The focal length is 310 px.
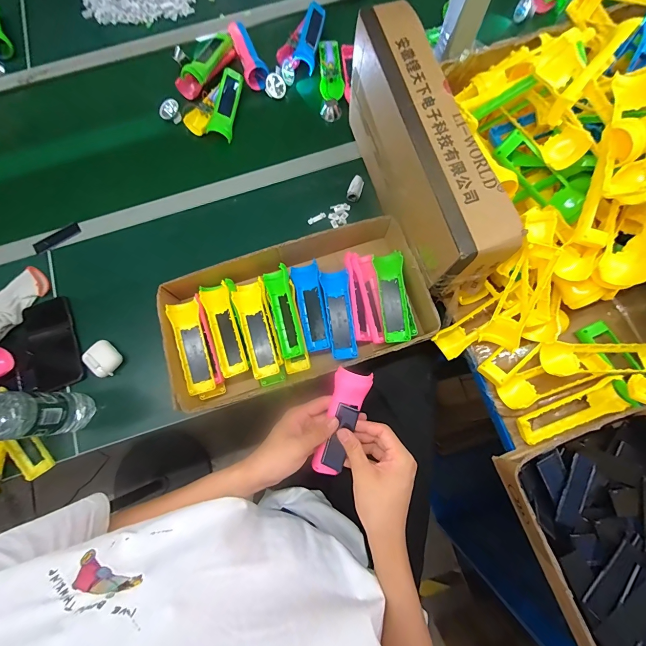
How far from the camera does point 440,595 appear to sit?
1.12 m

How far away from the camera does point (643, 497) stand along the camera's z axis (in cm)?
40.9

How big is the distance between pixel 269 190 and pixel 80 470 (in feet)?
4.01

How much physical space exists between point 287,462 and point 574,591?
1.200 feet

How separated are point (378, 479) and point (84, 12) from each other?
4.252 feet

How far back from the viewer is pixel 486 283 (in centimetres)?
48.3

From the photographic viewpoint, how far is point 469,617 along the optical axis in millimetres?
1022

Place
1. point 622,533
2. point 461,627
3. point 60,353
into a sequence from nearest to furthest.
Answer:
point 622,533 < point 60,353 < point 461,627

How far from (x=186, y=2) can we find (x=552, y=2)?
90.3 centimetres

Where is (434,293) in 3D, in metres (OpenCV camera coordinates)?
(0.189, -0.050, 0.530)

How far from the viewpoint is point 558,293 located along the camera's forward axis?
472 millimetres

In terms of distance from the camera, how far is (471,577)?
3.520ft

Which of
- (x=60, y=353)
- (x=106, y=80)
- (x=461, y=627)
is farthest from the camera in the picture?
(x=461, y=627)

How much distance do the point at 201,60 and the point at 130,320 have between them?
606mm

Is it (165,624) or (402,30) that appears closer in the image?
(165,624)

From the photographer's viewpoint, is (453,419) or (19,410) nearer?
(19,410)

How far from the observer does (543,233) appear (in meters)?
0.43

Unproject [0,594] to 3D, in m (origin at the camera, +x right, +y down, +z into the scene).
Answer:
(-0.212, 0.178, 0.205)

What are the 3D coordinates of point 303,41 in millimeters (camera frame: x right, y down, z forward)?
(-44, -644, 713)

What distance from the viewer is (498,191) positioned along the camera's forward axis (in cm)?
38.9

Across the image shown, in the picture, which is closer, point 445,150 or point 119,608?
point 119,608

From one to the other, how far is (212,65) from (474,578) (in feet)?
5.54

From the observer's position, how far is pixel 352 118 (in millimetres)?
637
